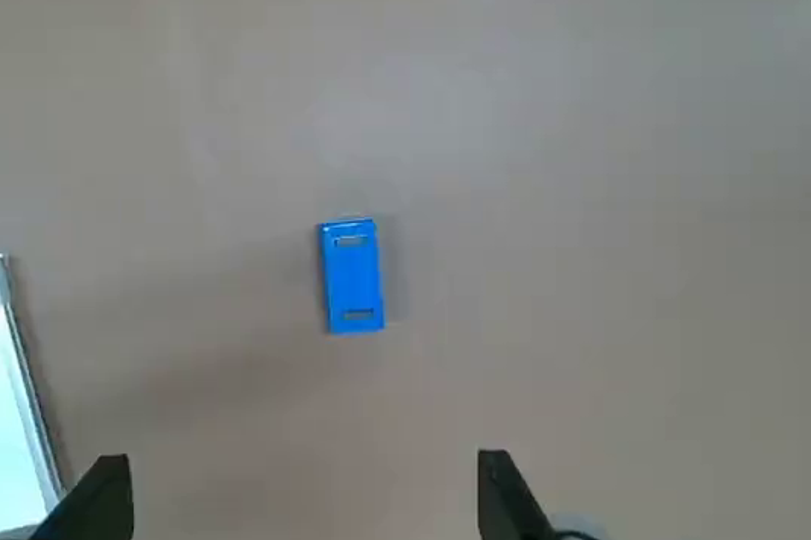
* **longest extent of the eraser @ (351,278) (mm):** 109
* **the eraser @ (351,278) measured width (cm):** 5.6
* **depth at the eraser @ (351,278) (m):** 0.555
